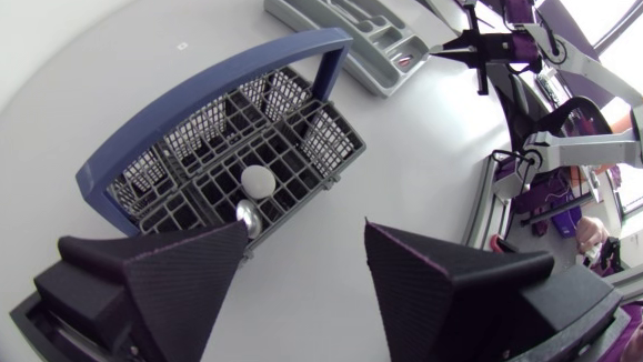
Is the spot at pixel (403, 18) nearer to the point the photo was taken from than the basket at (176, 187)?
No.
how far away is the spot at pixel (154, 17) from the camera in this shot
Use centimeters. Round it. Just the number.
36
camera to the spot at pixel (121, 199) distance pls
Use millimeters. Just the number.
160
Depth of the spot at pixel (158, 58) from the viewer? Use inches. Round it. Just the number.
13
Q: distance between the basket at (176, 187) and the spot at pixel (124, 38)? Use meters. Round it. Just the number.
0.42
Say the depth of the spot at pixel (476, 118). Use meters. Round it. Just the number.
0.55
